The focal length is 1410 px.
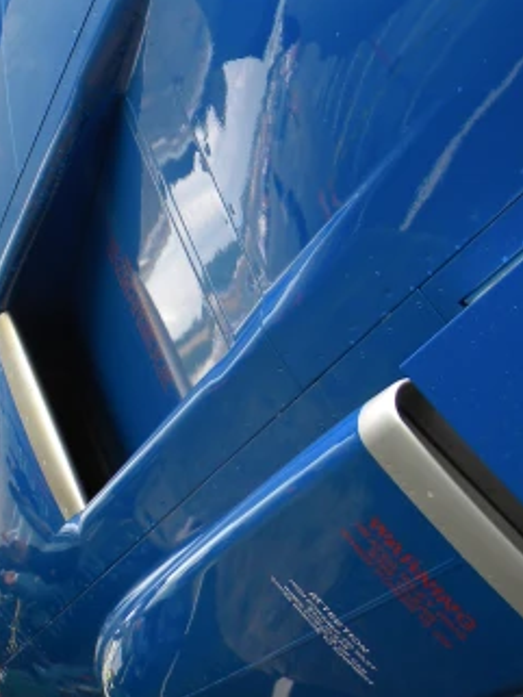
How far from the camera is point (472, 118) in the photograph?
2112 mm

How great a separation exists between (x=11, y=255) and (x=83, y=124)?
52 centimetres

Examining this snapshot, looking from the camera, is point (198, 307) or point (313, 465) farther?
point (198, 307)

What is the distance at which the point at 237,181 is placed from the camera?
2.72 m

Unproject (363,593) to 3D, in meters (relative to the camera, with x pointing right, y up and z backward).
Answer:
(0.16, -0.39, -2.28)

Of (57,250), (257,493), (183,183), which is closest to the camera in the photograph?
(257,493)

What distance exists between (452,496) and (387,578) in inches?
9.7

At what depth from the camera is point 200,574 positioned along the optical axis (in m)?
2.65

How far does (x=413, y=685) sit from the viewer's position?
7.56 feet

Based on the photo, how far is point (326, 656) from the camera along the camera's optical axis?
244 centimetres

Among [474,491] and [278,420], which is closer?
[474,491]

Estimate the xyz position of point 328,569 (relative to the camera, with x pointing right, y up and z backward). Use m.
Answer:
(0.11, -0.36, -2.34)

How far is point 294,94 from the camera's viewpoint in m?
2.48

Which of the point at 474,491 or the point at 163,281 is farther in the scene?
the point at 163,281

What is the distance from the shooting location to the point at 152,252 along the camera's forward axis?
3195mm

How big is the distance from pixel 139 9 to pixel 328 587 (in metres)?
1.36

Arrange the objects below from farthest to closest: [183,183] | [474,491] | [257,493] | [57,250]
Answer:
[57,250]
[183,183]
[257,493]
[474,491]

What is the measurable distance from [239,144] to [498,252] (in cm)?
75

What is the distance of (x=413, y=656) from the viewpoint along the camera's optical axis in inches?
88.9

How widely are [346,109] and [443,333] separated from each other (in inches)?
19.7

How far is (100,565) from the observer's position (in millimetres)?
3387

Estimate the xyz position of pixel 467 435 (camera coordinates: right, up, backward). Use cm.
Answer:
(29, -12, -201)

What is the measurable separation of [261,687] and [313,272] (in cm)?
79
